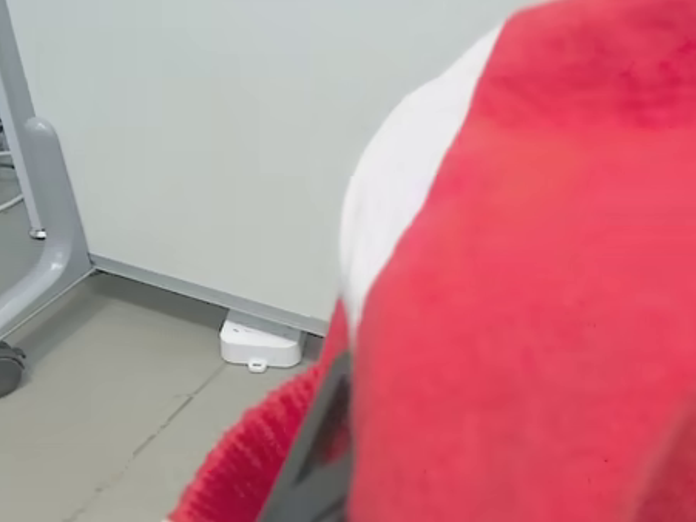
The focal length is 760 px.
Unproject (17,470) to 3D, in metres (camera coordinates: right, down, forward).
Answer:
(-0.319, 0.203, 0.732)

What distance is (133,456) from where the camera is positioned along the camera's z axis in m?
0.74

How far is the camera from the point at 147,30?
695mm

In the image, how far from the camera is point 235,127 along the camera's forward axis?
2.320 ft

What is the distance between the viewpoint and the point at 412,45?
0.59 m

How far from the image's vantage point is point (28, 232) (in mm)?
1085

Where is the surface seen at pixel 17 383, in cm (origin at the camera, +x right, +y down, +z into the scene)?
(-35.3, 13.3, 82.0)

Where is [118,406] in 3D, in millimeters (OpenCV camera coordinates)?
(-242, 155, 800)

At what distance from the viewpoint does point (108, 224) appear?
85.6 cm

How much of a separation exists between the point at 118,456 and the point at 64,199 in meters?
0.29

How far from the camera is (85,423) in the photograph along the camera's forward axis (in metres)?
0.78

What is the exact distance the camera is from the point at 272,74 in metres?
0.66

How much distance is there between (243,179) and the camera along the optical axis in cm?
73.6
